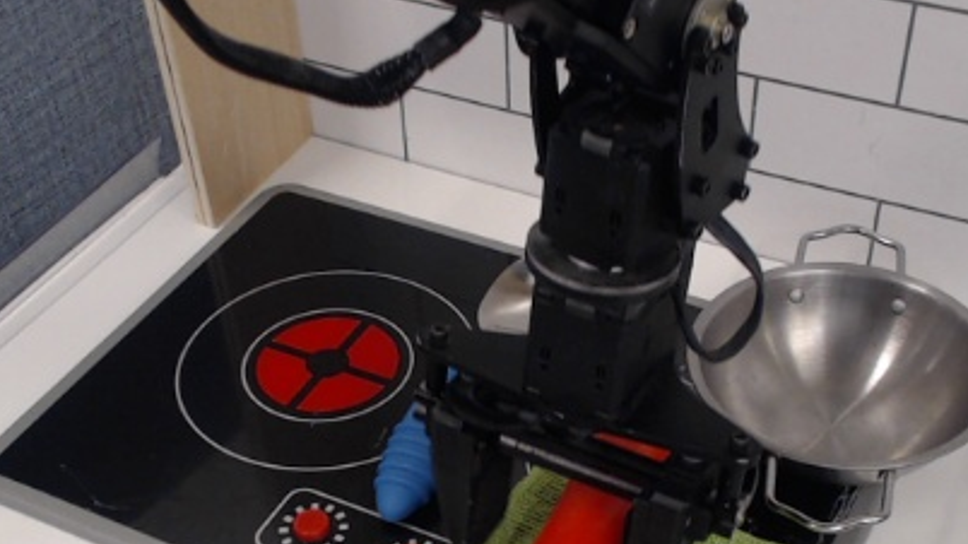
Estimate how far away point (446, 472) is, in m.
0.420
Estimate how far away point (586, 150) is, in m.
0.344
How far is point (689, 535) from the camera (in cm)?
40.0
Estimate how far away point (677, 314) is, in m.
0.403
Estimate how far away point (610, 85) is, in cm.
36.4
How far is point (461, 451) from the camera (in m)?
0.413
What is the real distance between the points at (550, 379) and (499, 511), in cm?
7.5
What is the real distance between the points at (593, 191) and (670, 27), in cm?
5.2
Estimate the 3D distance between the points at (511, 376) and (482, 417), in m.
0.020
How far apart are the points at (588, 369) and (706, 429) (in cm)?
3.7
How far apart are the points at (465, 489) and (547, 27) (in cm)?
15.6
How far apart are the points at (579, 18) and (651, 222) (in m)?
0.075
